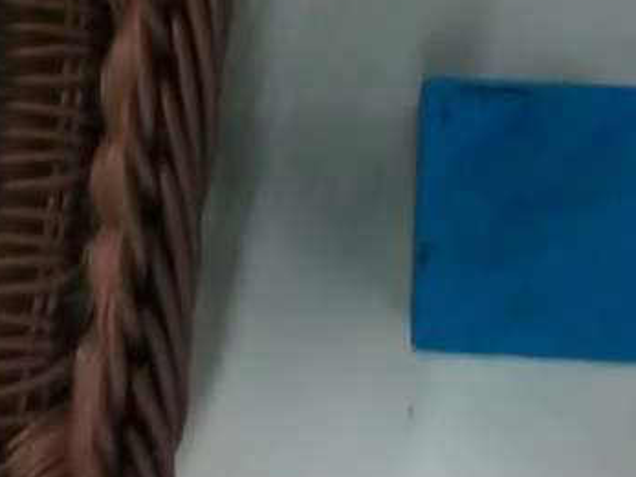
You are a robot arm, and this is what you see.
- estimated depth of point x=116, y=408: 18.8cm
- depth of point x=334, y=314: 25.0cm
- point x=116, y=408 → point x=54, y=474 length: 3.9cm
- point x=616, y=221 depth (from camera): 19.8cm
